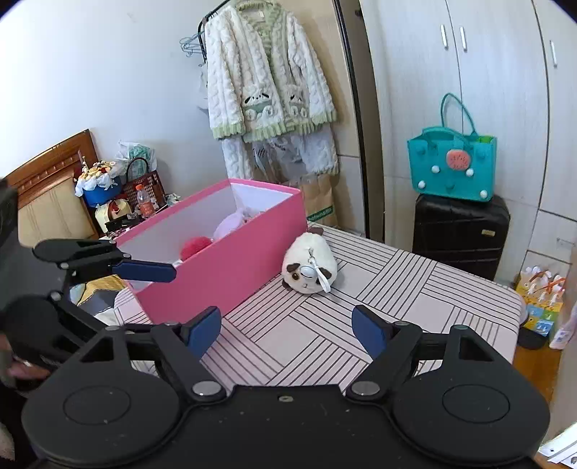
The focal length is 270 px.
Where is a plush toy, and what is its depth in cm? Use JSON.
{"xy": [309, 264], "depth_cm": 32.8}
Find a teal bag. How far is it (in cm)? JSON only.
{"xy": [451, 163], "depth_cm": 66.6}
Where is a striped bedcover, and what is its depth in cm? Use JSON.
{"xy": [283, 337], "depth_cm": 30.7}
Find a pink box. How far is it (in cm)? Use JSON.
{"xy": [221, 276], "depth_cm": 32.9}
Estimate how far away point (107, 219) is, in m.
1.043
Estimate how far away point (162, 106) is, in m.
1.206
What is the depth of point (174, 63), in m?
1.128
